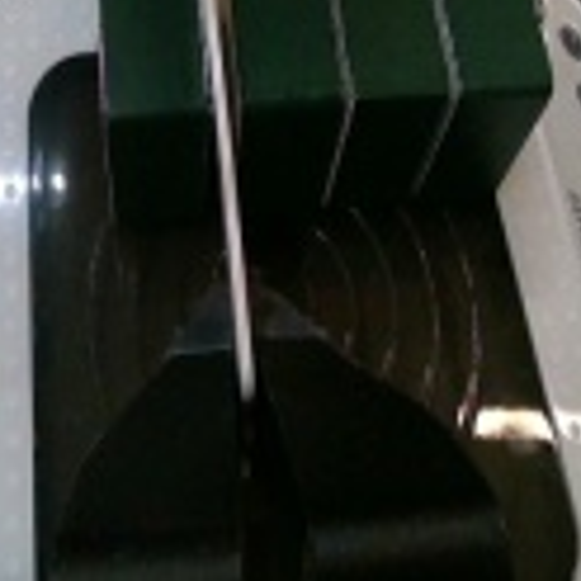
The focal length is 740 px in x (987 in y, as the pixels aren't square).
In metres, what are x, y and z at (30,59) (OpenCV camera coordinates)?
(-0.068, -0.045, 0.185)

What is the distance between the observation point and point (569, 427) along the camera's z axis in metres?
0.18

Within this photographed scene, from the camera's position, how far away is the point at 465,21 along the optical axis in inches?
5.92

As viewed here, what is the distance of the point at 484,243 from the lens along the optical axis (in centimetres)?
19.2

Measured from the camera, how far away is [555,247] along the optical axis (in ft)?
0.63

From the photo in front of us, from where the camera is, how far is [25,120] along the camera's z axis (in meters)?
0.18

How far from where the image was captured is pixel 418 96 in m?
0.15

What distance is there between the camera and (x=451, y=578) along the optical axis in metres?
0.08

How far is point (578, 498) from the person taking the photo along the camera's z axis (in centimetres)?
17.6

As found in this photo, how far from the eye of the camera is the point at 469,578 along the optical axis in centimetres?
7.6
